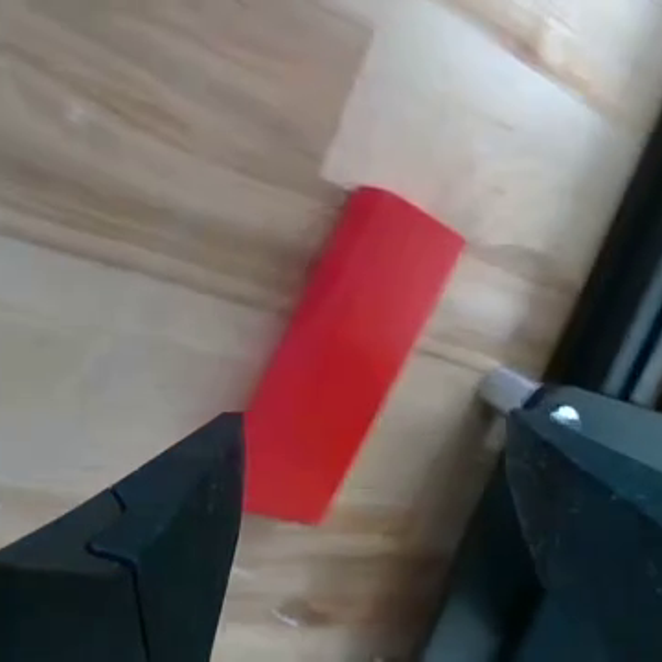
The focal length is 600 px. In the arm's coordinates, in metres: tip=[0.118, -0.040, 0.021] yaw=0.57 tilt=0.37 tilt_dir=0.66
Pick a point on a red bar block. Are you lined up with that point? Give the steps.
Red bar block: at (390, 256)
Where the gripper would land: (330, 378)
Offset right in the picture ≈ 0.014 m
Offset up in the picture ≈ 0.027 m
Picture right, in the arm's axes = (cos(yaw), sin(yaw)) = (cos(0.57), sin(0.57)) = (0.842, 0.540)
Picture up, in the arm's axes = (-sin(yaw), cos(yaw)) = (-0.540, 0.842)
Move = offset right × picture right + offset up × picture up = 0.014 × (0.842, 0.540) + 0.027 × (-0.540, 0.842) = (-0.003, 0.030) m
New position = tip + move = (0.118, -0.040) + (-0.003, 0.030) = (0.115, -0.010) m
Distance to move = √((-0.003)² + 0.030²) = 0.030 m
Lined up (within 0.02 m)? 0.030 ≥ 0.02, so no
